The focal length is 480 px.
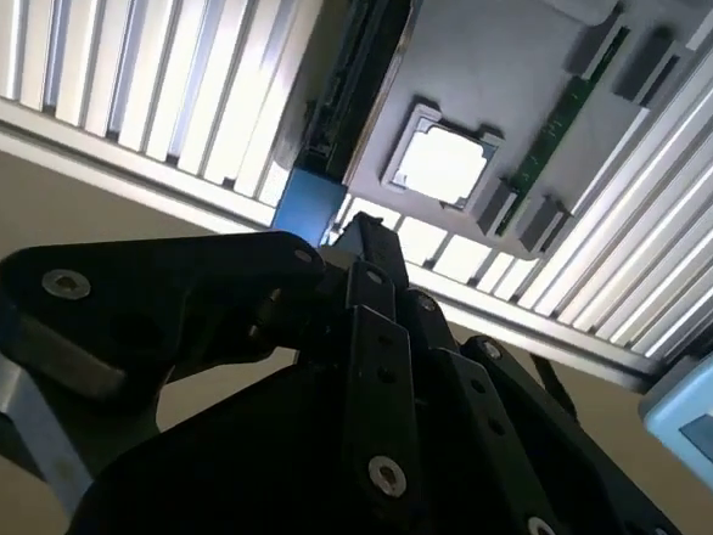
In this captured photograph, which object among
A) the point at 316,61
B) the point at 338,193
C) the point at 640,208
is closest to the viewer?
the point at 338,193

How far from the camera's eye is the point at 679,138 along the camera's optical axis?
1.038ft

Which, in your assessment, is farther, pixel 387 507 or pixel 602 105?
pixel 602 105

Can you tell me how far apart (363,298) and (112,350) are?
2.25 inches

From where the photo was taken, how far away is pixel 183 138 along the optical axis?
0.328 m

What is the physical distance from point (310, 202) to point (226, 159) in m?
0.186

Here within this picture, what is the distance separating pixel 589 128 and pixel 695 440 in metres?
0.304

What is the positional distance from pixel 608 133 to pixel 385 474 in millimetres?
312

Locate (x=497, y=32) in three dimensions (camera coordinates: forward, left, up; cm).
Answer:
(27.8, -8.1, 13.6)

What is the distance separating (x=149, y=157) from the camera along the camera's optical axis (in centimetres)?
33.5

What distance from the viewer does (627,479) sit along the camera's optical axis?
0.092 metres

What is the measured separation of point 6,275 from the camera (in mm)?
70

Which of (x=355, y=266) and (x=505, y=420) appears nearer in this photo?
(x=505, y=420)

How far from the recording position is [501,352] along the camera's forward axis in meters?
0.120

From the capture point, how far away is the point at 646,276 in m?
0.376

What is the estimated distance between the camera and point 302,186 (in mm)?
171

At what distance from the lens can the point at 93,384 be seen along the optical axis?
67 mm

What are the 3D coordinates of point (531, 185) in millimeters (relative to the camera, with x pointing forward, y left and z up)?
(318, -115, 54)

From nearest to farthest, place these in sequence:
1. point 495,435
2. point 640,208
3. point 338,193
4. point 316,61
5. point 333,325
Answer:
point 495,435, point 333,325, point 338,193, point 316,61, point 640,208

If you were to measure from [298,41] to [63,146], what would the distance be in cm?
18.6

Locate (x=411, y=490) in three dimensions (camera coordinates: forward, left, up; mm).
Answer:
(67, -8, -31)

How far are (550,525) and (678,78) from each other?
0.323m

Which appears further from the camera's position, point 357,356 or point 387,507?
point 357,356
